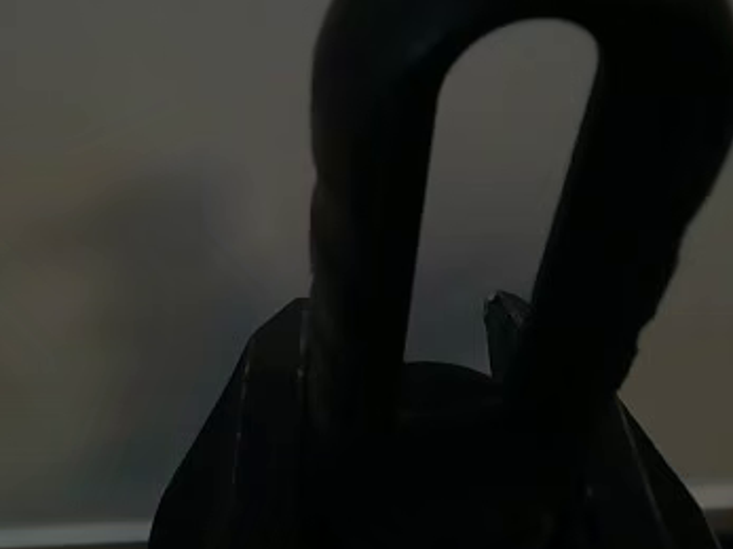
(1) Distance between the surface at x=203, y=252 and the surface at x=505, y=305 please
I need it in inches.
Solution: 13.4 inches
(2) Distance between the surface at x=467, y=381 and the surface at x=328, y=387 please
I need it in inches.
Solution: 0.5 inches
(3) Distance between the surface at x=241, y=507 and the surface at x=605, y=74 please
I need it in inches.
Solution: 1.6 inches
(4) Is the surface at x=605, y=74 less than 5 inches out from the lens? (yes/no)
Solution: Yes
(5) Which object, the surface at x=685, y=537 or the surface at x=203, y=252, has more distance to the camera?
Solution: The surface at x=203, y=252
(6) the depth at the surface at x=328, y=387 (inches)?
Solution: 2.7 inches
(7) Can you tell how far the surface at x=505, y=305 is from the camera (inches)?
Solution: 3.3 inches
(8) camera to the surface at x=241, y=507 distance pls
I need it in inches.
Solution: 2.6 inches
